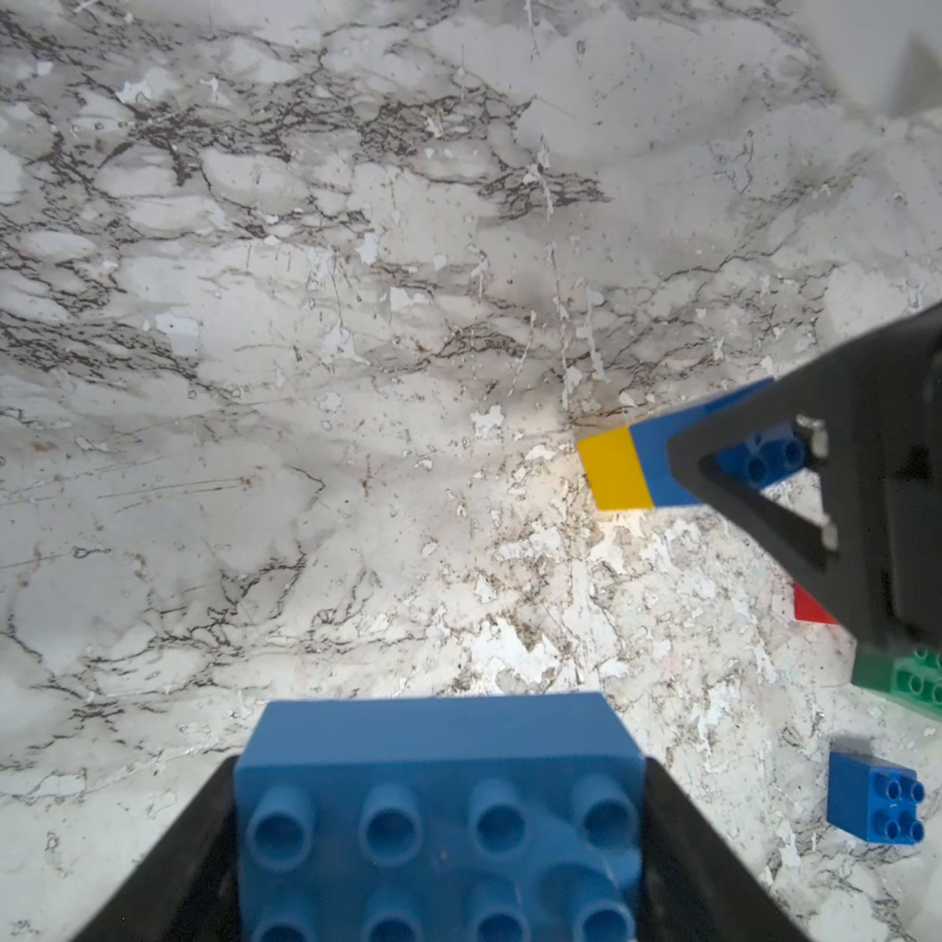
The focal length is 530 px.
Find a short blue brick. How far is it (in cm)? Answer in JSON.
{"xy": [435, 819], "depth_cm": 6.8}
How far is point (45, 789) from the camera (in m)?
0.175
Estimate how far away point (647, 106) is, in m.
0.277
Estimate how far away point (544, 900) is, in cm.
6.9
